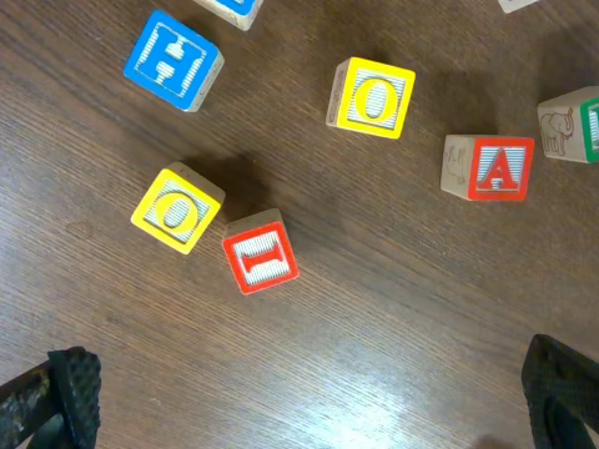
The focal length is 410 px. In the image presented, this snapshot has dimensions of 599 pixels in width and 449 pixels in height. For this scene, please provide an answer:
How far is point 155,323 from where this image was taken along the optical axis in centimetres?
22.8

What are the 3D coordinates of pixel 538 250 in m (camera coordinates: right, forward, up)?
(0.141, 0.238, -0.015)

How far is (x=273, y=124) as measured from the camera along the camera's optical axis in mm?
206

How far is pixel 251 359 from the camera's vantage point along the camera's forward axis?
0.784 feet

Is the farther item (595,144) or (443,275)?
(443,275)

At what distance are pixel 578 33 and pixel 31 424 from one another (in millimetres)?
273

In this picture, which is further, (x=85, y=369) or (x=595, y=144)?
(x=595, y=144)

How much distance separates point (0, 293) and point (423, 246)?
23.3 cm

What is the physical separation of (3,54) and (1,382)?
17.7cm

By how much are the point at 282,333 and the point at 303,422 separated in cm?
6.4

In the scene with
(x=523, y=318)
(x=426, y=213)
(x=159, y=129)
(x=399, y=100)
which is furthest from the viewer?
(x=523, y=318)

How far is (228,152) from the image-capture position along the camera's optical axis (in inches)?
8.16

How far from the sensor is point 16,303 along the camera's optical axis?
0.217m

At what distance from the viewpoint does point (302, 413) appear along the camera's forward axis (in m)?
0.252

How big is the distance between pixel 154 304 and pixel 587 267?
0.257 metres

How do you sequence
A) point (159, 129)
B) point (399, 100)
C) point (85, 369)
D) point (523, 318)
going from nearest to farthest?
point (85, 369) < point (399, 100) < point (159, 129) < point (523, 318)

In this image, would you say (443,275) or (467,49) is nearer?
(467,49)

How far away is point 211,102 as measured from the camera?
201 mm

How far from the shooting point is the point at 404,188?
22.1 cm

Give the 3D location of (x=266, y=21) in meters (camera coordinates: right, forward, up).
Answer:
(-0.016, 0.194, 0.097)

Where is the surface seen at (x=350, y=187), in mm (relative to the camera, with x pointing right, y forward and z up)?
(27, 218, 20)

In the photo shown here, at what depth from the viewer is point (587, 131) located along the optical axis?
190mm

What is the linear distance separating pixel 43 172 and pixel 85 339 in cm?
9.5
